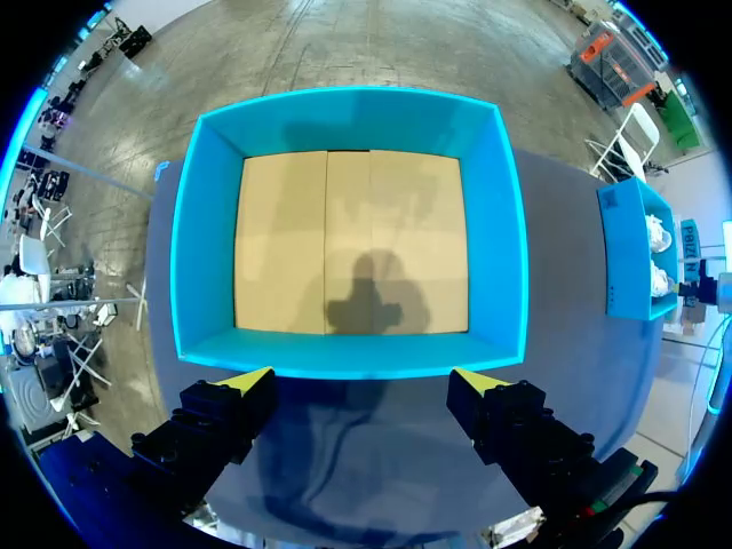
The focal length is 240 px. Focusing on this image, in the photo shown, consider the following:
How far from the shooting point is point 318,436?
34.1 cm

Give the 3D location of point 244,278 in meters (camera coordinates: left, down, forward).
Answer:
(0.182, -0.003, 0.336)

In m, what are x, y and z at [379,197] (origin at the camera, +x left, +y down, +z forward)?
(-0.022, -0.121, 0.339)

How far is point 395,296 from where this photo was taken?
1.113ft

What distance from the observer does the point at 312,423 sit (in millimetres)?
341

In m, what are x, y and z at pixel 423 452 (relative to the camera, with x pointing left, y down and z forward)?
(-0.107, 0.307, 0.342)

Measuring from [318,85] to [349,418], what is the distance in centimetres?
162.3

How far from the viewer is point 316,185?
33.7cm

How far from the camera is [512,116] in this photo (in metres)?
1.109

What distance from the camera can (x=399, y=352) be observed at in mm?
254

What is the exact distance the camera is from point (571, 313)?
34.6 centimetres

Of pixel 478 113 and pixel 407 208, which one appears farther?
pixel 407 208

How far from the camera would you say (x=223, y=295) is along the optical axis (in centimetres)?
30.8

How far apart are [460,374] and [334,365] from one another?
14.9 cm

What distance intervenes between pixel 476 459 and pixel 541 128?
1931 millimetres

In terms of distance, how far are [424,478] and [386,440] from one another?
5.55 inches

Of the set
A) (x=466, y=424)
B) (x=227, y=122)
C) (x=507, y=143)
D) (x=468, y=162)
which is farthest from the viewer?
(x=468, y=162)

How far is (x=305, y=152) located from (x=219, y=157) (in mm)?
137

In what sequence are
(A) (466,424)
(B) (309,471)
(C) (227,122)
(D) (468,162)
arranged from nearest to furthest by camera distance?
1. (A) (466,424)
2. (C) (227,122)
3. (D) (468,162)
4. (B) (309,471)

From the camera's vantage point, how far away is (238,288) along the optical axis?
0.336 meters

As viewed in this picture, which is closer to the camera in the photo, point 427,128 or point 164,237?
point 427,128

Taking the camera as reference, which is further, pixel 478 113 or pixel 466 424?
pixel 478 113

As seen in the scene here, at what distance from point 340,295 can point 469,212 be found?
0.226m
